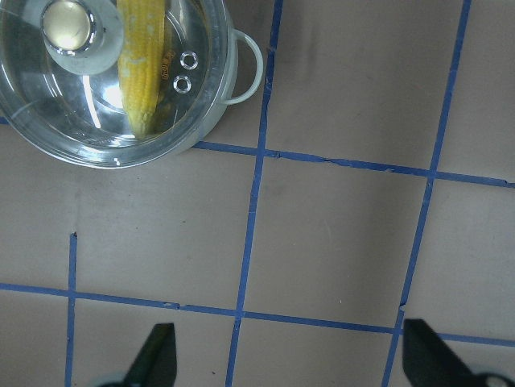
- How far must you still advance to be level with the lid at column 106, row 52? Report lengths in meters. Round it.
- 0.18m from the fingertips.
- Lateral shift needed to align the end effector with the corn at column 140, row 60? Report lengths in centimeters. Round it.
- Maybe 13cm to the left.
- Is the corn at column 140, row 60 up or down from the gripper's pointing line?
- Go up.
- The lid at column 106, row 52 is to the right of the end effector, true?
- no
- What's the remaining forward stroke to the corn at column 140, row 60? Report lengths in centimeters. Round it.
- Roughly 24cm.
